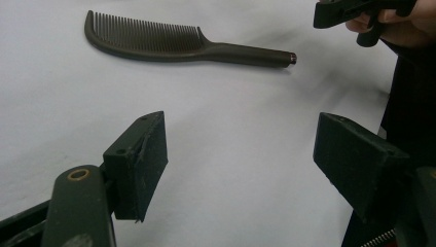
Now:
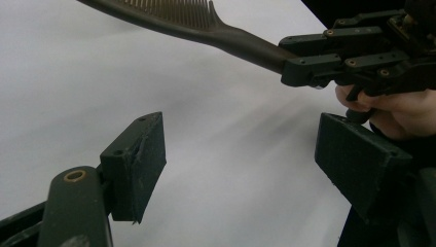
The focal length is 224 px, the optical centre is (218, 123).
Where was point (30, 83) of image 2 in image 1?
[36, 47]
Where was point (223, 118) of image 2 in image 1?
[230, 78]
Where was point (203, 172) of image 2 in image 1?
[214, 127]
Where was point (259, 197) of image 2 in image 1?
[273, 150]
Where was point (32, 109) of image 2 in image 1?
[41, 70]
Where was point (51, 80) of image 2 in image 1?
[57, 44]
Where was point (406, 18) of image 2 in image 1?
moved
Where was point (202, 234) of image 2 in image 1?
[218, 183]
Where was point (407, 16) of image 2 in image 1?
moved
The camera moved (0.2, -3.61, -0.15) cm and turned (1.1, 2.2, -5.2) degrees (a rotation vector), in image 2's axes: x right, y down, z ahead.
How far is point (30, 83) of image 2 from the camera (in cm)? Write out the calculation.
In image 1: (36, 47)
Lens distortion: small
Without the rotation = (36, 47) rotated by (-1.1, -2.2, 5.2) degrees = (30, 32)
Parallax in y = 32 - 83 = -51 px
Pixels from centre = 32 - 123 = -91 px
Depth = (focal length · move down - pixels from centre · move ahead) / parallax = (224 · (-3.61) - (-91) · (-0.15)) / (-51) = (-808.64 - 13.65) / (-51) = -822.29 / (-51) = 16.1 cm
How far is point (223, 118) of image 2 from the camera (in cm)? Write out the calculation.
In image 1: (230, 78)
Lens distortion: small
Without the rotation = (230, 78) rotated by (-1.1, -2.2, 5.2) degrees = (225, 83)
Parallax in y = 83 - 118 = -35 px
Pixels from centre = 83 - 123 = -40 px
Depth = (focal length · move down - pixels from centre · move ahead) / parallax = (224 · (-3.61) - (-40) · (-0.15)) / (-35) = (-808.64 - 6) / (-35) = -814.64 / (-35) = 23.3 cm
